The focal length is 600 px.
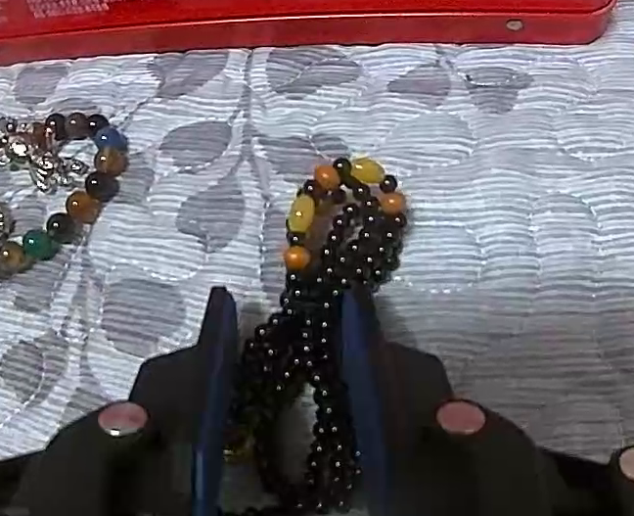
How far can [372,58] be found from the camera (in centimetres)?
16.7

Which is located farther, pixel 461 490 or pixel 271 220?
pixel 271 220

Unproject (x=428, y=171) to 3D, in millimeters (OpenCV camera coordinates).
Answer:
(27, -21, 145)

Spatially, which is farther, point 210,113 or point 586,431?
point 210,113

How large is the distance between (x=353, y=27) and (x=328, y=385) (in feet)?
0.340

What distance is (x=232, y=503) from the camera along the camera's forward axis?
0.112 m

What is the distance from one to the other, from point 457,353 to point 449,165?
1.90 inches

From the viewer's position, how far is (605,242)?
0.421ft

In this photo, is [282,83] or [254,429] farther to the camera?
[282,83]

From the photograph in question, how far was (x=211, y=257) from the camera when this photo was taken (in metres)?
0.142

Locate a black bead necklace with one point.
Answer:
(336, 245)

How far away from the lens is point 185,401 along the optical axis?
0.287 feet

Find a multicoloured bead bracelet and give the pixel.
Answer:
(22, 206)

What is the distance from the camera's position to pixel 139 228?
0.488ft

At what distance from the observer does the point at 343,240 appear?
0.126 metres

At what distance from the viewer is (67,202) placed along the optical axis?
0.481 feet

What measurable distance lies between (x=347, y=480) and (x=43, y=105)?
5.90 inches

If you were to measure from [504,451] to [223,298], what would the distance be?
63 millimetres

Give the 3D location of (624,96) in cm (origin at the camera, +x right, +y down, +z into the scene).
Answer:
(8.6, -4.1, 14.6)
